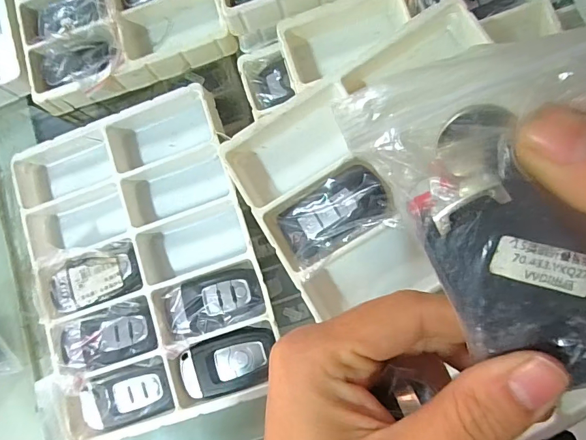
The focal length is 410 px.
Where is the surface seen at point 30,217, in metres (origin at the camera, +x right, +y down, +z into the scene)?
(-0.216, -0.002, 0.334)

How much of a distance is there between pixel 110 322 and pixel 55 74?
0.699 feet

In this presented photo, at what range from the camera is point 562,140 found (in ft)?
0.30

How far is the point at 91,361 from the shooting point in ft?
1.00

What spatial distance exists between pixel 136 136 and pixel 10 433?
264 mm

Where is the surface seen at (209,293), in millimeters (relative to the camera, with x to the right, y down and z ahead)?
(-63, 55, 305)

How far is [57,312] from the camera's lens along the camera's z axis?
31.4 centimetres

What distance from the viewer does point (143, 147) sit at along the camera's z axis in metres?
0.34

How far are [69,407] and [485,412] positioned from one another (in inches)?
12.14

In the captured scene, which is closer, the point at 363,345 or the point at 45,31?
the point at 363,345

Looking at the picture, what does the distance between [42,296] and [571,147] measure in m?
0.35

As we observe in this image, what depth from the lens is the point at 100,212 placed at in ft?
1.12

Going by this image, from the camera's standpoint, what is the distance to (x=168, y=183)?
34.0 cm

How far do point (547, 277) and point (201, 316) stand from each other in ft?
0.81

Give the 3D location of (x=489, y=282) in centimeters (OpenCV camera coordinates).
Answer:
(5.0, 1.6, 10.3)

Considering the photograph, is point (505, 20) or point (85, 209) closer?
point (505, 20)

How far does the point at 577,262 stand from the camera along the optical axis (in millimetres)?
97

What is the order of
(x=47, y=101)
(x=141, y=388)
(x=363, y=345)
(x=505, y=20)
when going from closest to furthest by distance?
(x=363, y=345) → (x=505, y=20) → (x=141, y=388) → (x=47, y=101)

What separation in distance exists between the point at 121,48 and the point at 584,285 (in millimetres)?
355

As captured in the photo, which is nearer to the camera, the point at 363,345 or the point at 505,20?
the point at 363,345

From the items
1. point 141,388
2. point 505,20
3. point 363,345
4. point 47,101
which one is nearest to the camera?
point 363,345

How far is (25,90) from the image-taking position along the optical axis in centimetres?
34.9

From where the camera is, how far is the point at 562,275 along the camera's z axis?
0.10 meters
